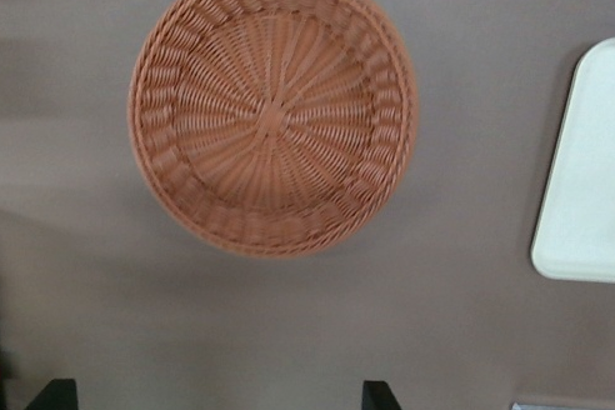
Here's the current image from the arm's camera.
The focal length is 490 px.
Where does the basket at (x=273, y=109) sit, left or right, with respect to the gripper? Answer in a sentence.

I'd say right.

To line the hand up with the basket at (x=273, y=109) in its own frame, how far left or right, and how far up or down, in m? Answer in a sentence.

Go 0.029 meters right and 0.124 meters up.

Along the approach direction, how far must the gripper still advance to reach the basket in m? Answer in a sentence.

The basket is 0.398 meters ahead.

